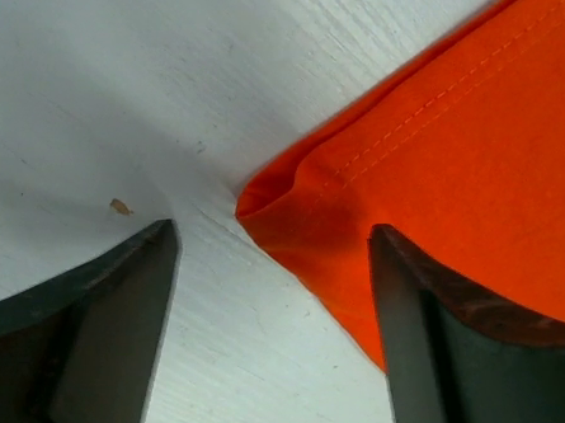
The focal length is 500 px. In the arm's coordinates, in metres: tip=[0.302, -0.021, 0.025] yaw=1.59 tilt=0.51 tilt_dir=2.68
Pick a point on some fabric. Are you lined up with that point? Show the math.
Fabric: at (531, 150)
Going straight down, the gripper lands at: (270, 233)
Offset right in the image ≈ 0.090 m
Offset up in the image ≈ 0.016 m
Image right, in the arm's axes = (cos(yaw), sin(yaw)) = (cos(1.59), sin(1.59)) = (-0.019, 1.000)
Image up, in the arm's axes = (-sin(yaw), cos(yaw)) = (-1.000, -0.019)
Move = offset right × image right + offset up × image up = 0.090 × (-0.019, 1.000) + 0.016 × (-1.000, -0.019) = (-0.018, 0.090) m
Target = tip + move = (0.302, -0.021) + (-0.018, 0.090) = (0.284, 0.069) m
Length of the move = √((-0.018)² + 0.090²) = 0.092 m
Lined up (within 0.02 m)? 0.092 ≥ 0.02, so no
